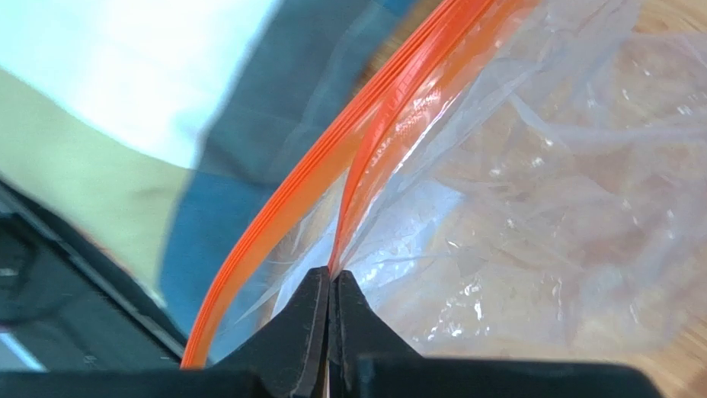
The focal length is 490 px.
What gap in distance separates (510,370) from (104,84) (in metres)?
0.290

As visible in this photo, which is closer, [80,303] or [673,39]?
[673,39]

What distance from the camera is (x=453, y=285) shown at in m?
0.362

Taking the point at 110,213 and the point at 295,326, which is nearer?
the point at 295,326

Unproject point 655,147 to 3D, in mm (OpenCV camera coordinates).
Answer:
(190, -32, 318)

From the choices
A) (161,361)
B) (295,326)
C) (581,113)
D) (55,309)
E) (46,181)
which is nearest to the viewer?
(295,326)

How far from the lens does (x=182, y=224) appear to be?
0.314m

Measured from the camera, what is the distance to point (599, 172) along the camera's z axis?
1.081 ft

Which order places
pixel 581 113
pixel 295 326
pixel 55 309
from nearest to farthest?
pixel 295 326
pixel 581 113
pixel 55 309

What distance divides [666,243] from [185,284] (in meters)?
0.323

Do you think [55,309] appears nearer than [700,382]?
No

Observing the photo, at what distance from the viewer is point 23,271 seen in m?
0.487

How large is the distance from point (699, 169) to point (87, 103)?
14.53 inches

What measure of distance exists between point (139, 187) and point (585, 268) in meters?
0.298

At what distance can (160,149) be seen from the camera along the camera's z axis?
283mm

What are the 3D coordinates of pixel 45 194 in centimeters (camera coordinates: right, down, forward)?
(-20.4, -0.3, 31.3)

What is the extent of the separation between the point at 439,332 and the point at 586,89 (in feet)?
0.641

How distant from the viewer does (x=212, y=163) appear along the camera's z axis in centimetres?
29.8

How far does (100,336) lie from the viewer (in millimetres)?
465

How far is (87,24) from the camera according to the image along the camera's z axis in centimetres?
26.1

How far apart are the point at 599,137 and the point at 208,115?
0.810 feet

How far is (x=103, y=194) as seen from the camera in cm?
29.7

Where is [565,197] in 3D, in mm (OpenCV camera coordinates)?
(142, -1, 337)
